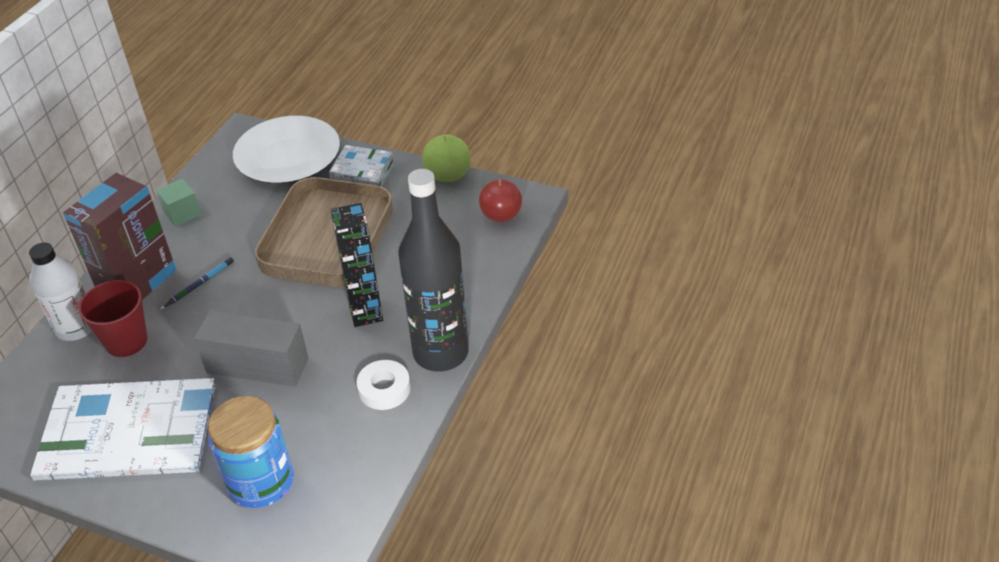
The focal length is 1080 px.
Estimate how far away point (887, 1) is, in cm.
329.3
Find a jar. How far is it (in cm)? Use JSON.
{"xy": [250, 451], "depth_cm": 121.0}
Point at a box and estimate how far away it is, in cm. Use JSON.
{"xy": [121, 235], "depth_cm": 145.6}
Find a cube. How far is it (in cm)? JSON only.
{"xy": [179, 202], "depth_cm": 162.6}
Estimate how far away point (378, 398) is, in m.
1.373
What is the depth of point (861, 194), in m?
2.676
